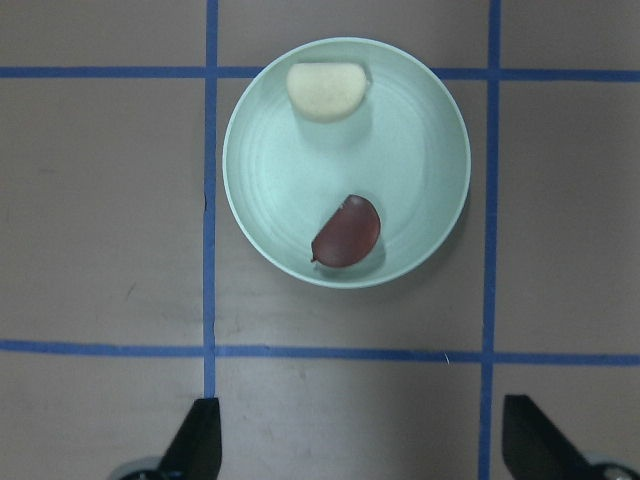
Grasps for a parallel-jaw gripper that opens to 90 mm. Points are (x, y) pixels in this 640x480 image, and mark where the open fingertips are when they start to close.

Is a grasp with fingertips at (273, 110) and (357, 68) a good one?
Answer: No

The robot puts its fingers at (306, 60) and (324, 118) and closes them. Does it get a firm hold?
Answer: No

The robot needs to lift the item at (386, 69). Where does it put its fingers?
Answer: [[299, 38], [325, 140]]

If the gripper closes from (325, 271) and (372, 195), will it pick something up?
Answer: Yes

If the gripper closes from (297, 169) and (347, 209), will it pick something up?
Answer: No

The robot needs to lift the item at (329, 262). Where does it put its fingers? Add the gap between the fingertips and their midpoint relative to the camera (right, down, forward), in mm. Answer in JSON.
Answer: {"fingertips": [[319, 211], [377, 258]], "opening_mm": 63, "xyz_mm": [20, -3, 389]}

